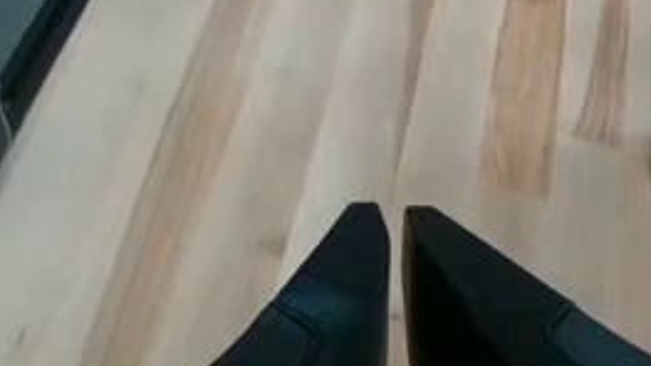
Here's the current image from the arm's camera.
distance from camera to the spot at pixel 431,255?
8.9 cm
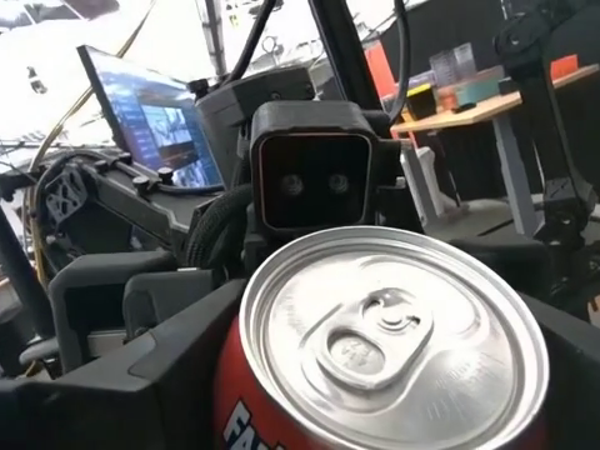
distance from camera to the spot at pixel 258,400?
6.6 cm
